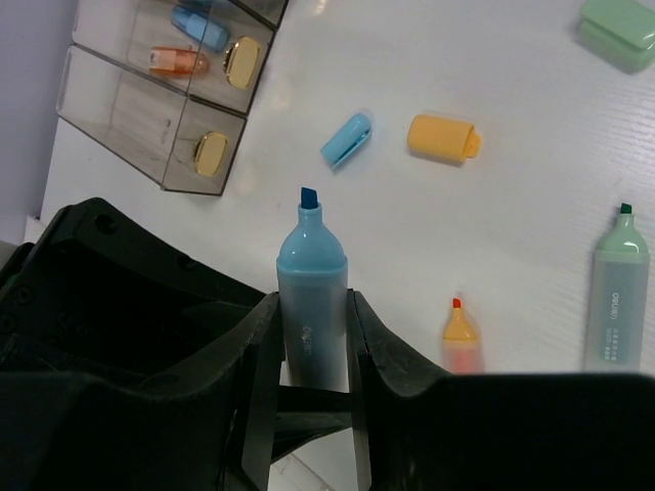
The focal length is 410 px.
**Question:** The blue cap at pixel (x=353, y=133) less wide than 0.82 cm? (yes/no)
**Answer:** no

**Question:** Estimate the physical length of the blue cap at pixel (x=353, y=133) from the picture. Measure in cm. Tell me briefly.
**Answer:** Estimated 4.0 cm.

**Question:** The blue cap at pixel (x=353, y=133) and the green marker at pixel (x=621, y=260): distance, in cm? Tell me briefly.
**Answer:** ~18.1 cm

